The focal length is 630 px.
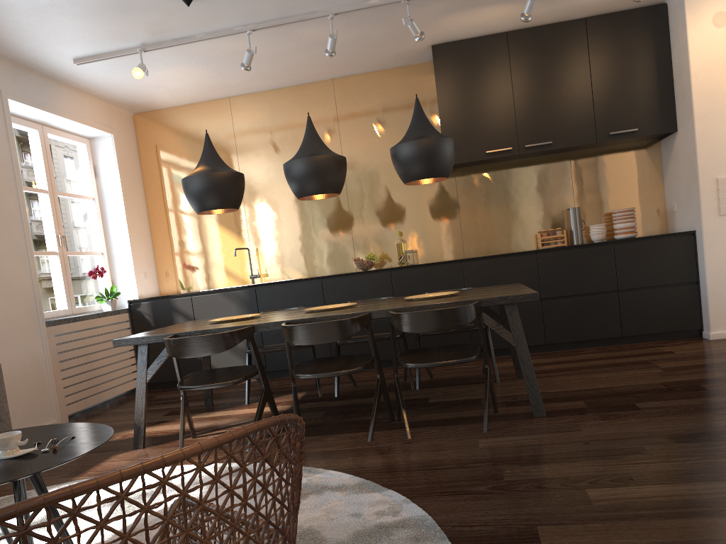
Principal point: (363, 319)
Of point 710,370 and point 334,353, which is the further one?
point 334,353

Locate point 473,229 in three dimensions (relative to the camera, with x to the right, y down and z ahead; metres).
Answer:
(1.07, -0.87, 6.08)

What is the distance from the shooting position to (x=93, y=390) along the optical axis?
531cm

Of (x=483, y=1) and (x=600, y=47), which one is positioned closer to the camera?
(x=483, y=1)

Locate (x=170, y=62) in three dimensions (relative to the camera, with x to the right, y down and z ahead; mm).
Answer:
(-1587, -2115, 5168)

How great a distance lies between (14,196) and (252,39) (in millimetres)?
2151

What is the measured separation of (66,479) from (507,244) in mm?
4317

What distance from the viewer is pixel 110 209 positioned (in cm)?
613

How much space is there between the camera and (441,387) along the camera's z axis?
14.7 feet

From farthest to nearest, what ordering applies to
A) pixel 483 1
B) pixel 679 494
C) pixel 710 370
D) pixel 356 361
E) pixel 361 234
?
pixel 361 234, pixel 483 1, pixel 710 370, pixel 356 361, pixel 679 494

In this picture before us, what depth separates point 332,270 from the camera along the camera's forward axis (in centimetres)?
634

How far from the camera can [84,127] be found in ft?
18.7

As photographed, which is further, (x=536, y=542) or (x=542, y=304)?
(x=542, y=304)

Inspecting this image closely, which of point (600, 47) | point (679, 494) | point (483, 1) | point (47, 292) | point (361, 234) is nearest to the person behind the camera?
point (679, 494)

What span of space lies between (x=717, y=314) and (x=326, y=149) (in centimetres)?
341

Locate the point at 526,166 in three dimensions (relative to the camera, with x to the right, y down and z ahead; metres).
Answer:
(1.55, -1.45, 5.94)

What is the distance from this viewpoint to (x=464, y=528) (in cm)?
215

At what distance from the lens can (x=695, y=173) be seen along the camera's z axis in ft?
16.4

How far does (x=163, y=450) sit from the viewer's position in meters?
3.71

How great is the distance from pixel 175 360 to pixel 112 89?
326 cm

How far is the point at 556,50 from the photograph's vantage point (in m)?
5.35

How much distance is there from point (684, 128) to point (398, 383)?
3484mm

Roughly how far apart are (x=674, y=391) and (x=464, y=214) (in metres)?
2.97
